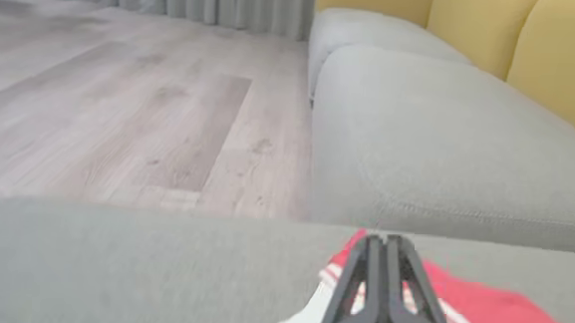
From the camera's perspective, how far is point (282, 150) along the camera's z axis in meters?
1.619

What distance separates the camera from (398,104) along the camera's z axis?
0.884m

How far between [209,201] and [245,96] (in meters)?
0.965

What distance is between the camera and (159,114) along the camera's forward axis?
176.4 centimetres

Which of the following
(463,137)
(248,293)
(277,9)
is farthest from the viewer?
(277,9)

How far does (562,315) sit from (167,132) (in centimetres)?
143.6

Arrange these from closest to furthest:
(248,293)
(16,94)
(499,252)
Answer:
(248,293) < (499,252) < (16,94)

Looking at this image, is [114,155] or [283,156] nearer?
[114,155]

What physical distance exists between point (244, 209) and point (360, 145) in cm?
53.5

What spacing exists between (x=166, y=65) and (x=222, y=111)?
0.620 meters

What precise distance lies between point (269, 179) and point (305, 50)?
206.9 cm

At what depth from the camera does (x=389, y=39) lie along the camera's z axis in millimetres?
1759

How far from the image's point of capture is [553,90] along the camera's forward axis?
1.248m

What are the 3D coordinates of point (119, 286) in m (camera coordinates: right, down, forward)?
(-0.102, 0.077, 0.314)

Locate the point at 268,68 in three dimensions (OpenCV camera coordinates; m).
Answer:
(-0.086, -0.476, 2.650)

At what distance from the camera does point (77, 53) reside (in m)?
2.366

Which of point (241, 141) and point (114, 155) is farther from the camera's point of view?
point (241, 141)

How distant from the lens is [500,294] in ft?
0.924

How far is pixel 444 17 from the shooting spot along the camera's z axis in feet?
7.803

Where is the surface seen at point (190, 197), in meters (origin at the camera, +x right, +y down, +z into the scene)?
(-0.227, 0.091, 1.232)

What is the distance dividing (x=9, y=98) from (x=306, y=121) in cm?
96.2

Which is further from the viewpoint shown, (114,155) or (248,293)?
(114,155)

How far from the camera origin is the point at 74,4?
346.7 centimetres
